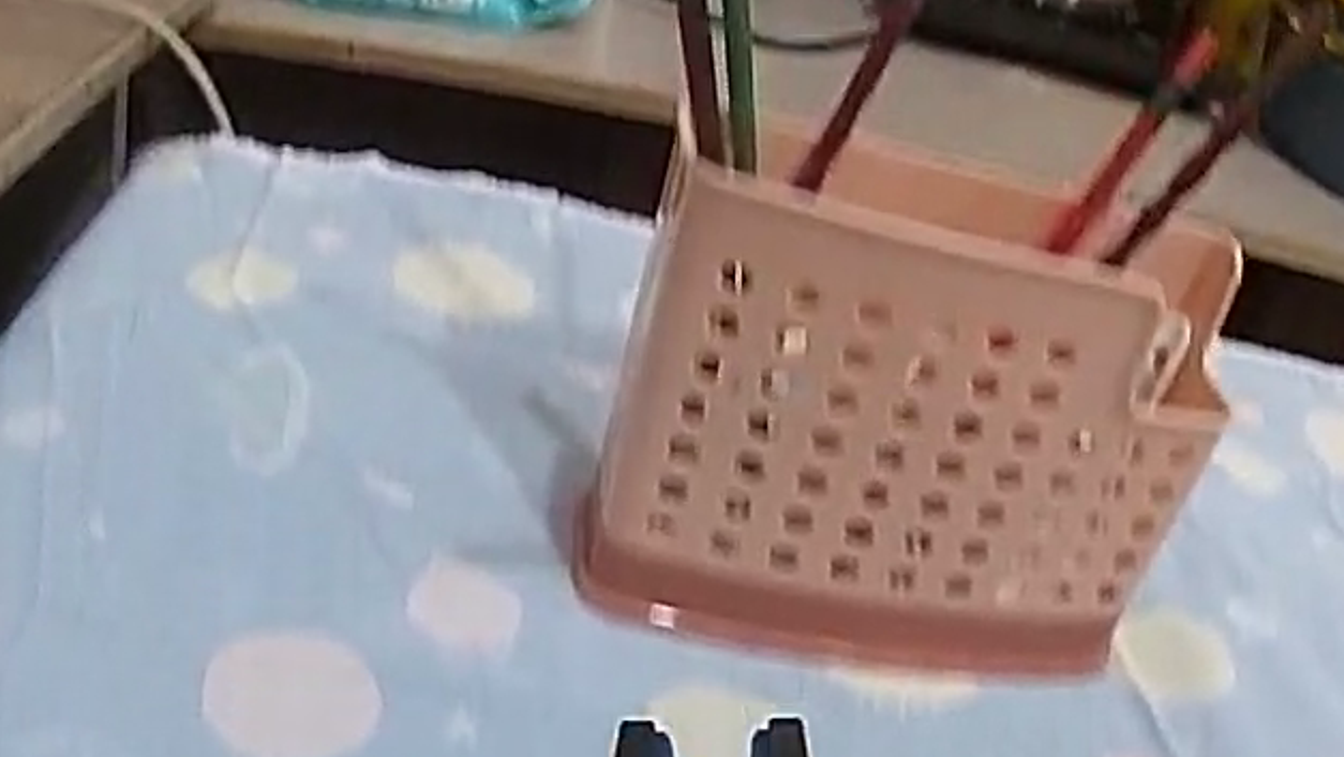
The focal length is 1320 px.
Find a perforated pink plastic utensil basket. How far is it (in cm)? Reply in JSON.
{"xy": [892, 429], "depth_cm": 37.2}
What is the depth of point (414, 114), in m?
0.78
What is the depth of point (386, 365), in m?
0.48
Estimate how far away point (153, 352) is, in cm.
45.0
